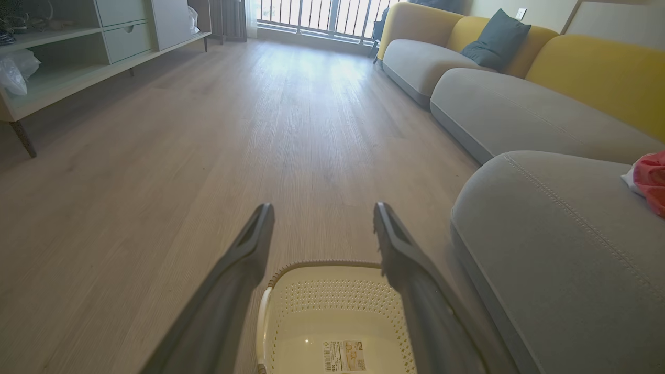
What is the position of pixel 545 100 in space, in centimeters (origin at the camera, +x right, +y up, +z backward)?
(91.3, 37.2, -106.6)

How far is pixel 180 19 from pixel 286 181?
4.794 feet

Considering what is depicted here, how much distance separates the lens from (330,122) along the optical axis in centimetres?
139.1

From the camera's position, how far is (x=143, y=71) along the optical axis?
157.4cm

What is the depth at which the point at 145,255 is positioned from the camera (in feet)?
2.015

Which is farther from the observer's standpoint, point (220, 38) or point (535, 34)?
point (220, 38)

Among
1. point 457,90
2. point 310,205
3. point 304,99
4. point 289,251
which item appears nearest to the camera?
point 289,251

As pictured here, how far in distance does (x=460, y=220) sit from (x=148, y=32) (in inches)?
67.45

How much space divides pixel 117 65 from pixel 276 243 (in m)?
1.154

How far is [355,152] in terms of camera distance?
116.9 centimetres

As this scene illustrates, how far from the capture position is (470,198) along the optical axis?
2.144ft

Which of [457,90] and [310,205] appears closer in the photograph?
[310,205]

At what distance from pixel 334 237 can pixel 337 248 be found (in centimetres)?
3.9

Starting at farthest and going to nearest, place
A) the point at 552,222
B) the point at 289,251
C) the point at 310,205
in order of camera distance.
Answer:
the point at 310,205, the point at 289,251, the point at 552,222

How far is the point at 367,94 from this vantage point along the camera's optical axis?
1907 millimetres

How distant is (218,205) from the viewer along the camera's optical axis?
78.1cm

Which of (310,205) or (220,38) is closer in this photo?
(310,205)

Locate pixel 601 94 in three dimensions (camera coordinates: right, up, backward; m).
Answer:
(1.288, 0.441, -1.156)

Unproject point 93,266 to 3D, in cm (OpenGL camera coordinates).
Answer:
(-54.8, -18.3, -57.0)

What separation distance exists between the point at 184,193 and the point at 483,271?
0.855m

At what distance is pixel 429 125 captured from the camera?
1591 millimetres

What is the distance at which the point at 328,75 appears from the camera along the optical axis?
2.174 meters

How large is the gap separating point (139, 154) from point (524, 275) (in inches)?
46.78
